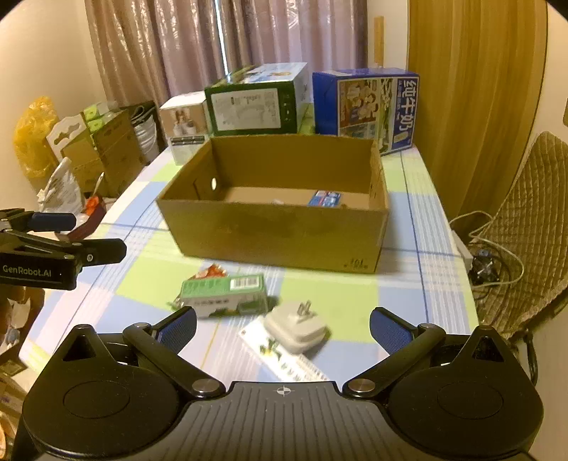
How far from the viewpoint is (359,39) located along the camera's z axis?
107.0cm

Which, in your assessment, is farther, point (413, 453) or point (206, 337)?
point (206, 337)

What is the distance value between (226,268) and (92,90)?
2.094 m

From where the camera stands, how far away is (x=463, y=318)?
1.052 feet

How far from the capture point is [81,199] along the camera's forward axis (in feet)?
3.351

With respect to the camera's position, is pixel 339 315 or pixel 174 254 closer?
pixel 339 315

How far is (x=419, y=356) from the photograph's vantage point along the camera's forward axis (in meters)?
0.068

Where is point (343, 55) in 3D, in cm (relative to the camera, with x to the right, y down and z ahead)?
(33.6, -106.0, 118.0)

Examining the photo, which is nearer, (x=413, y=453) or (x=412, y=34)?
(x=413, y=453)

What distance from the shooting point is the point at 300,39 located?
1111 mm

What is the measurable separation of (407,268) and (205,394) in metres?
0.410

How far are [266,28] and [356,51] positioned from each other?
0.510 metres

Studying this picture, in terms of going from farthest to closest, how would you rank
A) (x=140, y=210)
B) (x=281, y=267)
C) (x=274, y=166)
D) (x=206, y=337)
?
(x=140, y=210), (x=274, y=166), (x=281, y=267), (x=206, y=337)

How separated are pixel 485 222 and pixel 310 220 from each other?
903 mm

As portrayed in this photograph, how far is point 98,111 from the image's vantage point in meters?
1.096

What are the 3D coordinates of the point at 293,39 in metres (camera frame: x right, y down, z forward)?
(0.059, -1.114, 1.121)

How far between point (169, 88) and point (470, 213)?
1798 millimetres

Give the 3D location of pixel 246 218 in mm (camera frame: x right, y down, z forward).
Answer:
(-49, -37, 357)

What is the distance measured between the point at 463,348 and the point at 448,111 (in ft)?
2.667

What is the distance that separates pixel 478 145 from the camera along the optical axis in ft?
2.124

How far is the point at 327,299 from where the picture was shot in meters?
0.378

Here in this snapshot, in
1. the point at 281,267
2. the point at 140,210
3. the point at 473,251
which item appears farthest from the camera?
the point at 473,251

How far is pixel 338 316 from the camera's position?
1.172ft
